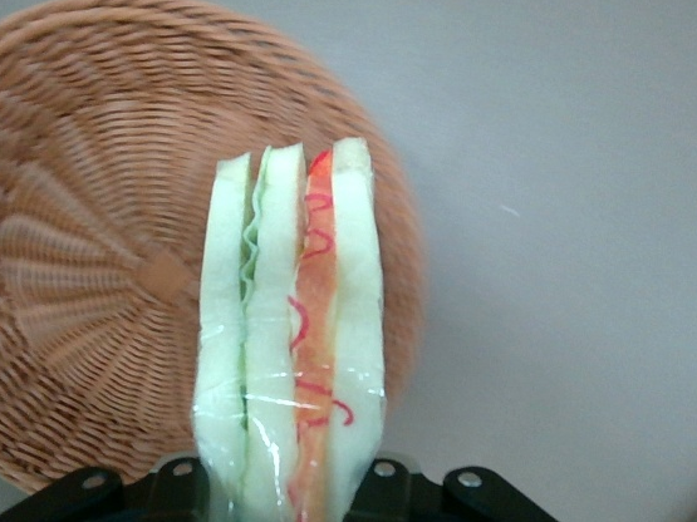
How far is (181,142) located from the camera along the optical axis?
0.918ft

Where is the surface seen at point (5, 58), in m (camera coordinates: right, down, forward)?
(-0.169, -0.100, 0.236)

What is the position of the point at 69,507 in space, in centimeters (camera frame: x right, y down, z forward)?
(-5.8, 5.2, 9.8)

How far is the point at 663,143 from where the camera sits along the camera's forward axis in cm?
29.7

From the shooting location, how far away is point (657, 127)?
11.63 inches

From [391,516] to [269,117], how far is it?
0.752 ft

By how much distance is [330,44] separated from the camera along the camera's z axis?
0.934 feet

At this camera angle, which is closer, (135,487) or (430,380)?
(135,487)

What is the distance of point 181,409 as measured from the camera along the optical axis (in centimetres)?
30.9

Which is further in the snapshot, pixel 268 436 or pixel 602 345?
pixel 602 345

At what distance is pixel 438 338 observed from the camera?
0.32 metres

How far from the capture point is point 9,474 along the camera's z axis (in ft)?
0.90

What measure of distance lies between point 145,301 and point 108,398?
0.07 meters

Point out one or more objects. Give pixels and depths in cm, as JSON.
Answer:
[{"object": "sandwich", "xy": [293, 355], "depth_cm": 11.9}]

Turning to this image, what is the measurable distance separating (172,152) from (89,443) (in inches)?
7.52

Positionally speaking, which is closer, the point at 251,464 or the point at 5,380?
the point at 251,464

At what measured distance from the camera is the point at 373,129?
0.24m

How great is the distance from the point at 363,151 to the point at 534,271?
194 mm
